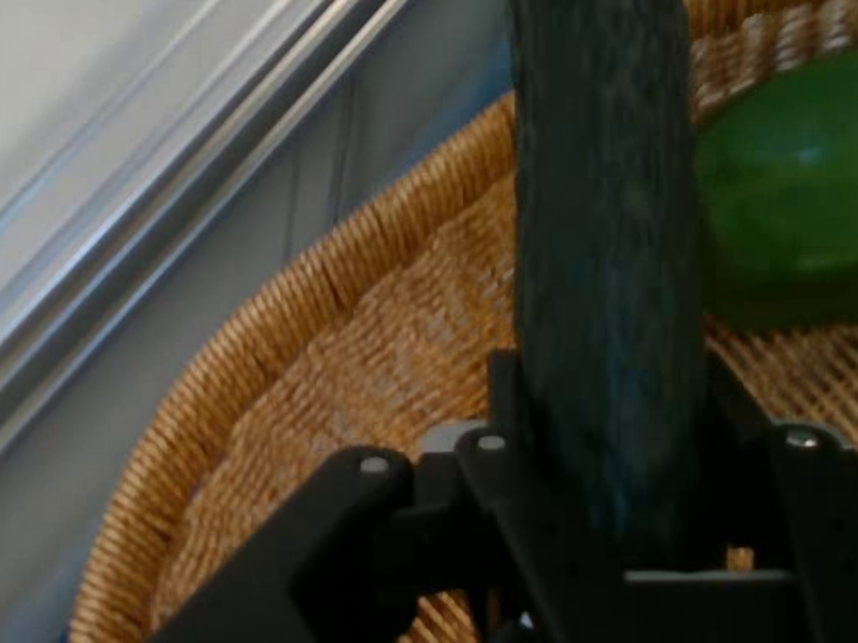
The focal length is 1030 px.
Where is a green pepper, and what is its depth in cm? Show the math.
Pixel: (831, 165)
Endpoints: (825, 59), (840, 318)
Size in pixels = sqrt((840 - 825)^2 + (318 - 59)^2) = 259 px
True size ≈ 7.5 cm
Depth = focal length * true size / size in pixels = 1030 * 7.5 / 259 = 29.8 cm
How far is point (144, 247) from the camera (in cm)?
48.2
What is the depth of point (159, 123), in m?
0.486
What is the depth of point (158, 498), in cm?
30.3
